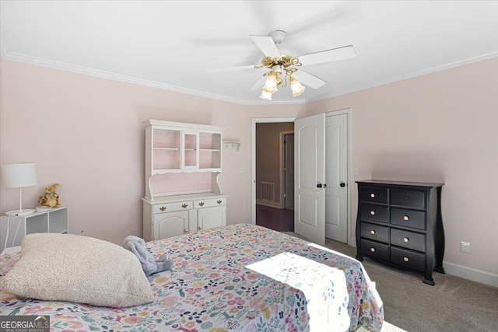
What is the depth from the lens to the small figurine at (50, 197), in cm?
255.7
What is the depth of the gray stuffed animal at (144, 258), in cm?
150.5
